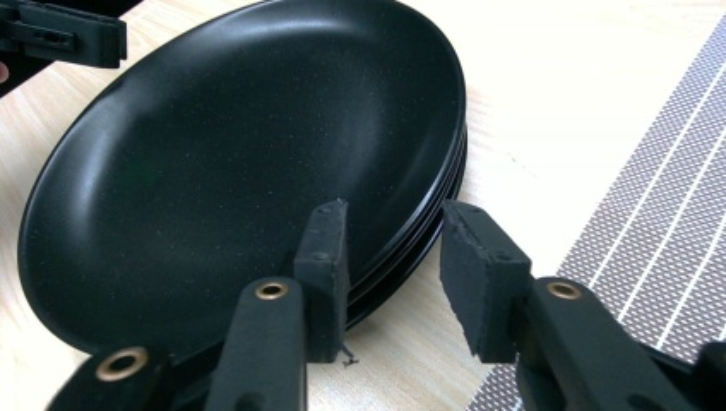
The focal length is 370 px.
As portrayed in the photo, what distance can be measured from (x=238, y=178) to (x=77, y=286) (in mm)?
89

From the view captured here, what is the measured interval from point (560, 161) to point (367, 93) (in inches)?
4.03

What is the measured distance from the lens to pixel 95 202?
0.20 metres

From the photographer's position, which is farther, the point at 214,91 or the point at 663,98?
the point at 214,91

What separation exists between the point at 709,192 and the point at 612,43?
0.337ft

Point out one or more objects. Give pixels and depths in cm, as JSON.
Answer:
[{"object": "plates", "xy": [240, 154], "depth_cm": 21.2}]

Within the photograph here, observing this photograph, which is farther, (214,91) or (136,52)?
(136,52)

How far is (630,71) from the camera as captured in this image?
19.1cm

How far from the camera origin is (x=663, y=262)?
0.14 metres

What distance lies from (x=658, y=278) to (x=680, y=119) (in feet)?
0.27

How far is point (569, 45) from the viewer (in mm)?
213

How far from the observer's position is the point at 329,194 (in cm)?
18.1

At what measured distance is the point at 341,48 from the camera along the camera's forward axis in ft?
0.72

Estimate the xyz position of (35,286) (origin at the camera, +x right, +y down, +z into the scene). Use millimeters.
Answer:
(-145, 36, 164)

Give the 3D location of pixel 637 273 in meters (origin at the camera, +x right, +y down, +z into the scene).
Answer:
(0.103, 0.025, 0.138)

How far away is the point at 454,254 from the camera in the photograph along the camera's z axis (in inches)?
3.43

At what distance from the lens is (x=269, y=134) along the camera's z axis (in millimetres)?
214

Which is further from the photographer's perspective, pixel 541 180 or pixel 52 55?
pixel 52 55
